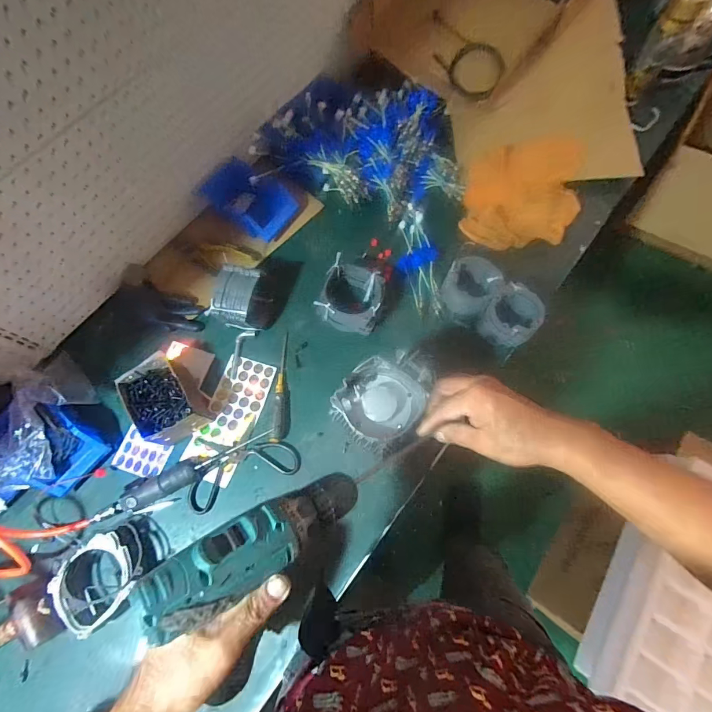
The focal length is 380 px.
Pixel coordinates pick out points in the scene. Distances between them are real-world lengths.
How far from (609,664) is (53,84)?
53.90 inches

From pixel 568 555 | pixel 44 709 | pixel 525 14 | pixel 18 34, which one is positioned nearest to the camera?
pixel 18 34

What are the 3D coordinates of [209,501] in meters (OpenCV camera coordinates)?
(-0.273, 0.270, 0.710)

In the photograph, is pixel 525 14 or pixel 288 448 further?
pixel 525 14

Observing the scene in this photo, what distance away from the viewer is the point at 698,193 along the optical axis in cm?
136.0

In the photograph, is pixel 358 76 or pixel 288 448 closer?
pixel 288 448

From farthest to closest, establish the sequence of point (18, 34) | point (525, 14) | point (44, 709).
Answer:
point (525, 14)
point (44, 709)
point (18, 34)

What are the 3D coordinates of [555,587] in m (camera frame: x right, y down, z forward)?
(0.640, 0.744, 1.223)

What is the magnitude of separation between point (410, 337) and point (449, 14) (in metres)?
0.754

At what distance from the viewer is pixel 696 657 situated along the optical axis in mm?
705

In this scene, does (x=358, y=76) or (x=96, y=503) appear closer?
(x=96, y=503)

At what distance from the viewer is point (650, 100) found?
3.086 ft

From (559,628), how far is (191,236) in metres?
1.509

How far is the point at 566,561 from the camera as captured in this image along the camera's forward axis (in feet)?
4.010

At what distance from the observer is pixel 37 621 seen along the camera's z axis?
62.4cm

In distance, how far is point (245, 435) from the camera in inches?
29.48

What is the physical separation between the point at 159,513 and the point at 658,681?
965 mm

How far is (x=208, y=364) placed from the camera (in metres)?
0.809

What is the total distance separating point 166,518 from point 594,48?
1371 millimetres

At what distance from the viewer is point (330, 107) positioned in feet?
2.956

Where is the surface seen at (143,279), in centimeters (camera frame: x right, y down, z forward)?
(-46.9, -16.8, 84.1)

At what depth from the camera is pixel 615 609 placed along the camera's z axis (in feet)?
2.619

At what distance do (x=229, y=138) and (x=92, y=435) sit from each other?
2.192ft
